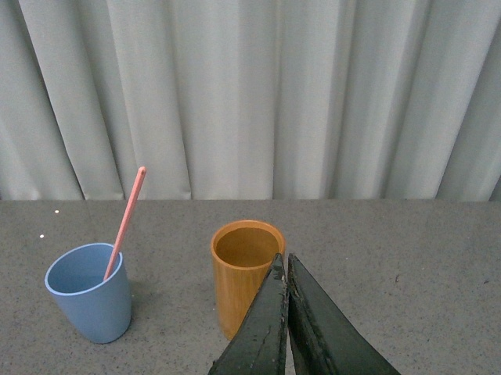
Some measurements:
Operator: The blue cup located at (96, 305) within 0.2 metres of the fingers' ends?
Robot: no
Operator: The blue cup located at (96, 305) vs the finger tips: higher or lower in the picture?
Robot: lower
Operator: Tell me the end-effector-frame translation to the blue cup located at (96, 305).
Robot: left by 0.174 metres; down by 0.203 metres; forward by 0.150 metres
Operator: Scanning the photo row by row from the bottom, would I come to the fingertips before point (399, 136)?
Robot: yes
